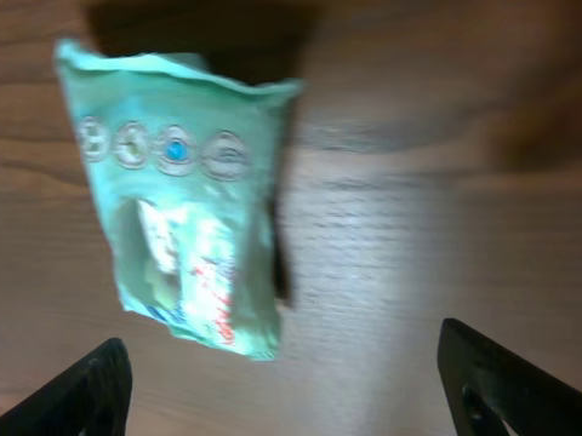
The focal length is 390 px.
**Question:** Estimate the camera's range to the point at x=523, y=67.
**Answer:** 10.4 centimetres

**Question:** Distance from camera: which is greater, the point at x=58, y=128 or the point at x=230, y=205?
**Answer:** The point at x=58, y=128

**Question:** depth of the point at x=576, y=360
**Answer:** 14.7 centimetres

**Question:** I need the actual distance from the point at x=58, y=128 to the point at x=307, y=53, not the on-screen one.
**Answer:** 11.1 centimetres

